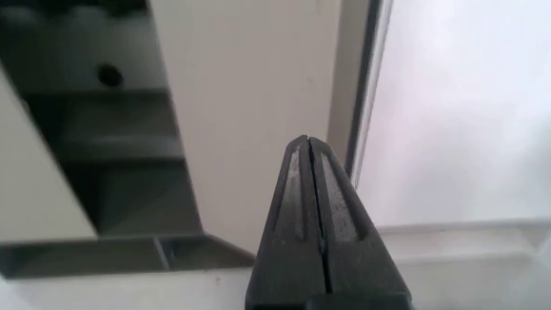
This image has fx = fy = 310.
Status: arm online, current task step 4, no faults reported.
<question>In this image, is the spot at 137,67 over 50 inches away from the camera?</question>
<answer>No.</answer>
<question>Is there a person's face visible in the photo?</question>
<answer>No, none is visible.</answer>
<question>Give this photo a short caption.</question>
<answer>Dark gripper facing a pale cabinet</answer>
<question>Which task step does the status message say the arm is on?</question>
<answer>Step 4</answer>
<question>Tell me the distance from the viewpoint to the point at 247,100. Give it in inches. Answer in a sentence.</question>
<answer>The camera is separated from the point at 247,100 by 13.2 inches.</answer>
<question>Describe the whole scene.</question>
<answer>A dark, tapered gripper points up from the bottom of the photo toward a pale cabinet with an open, shadowy compartment on the left. A plain white surface fills the right side. The background is blurry.</answer>
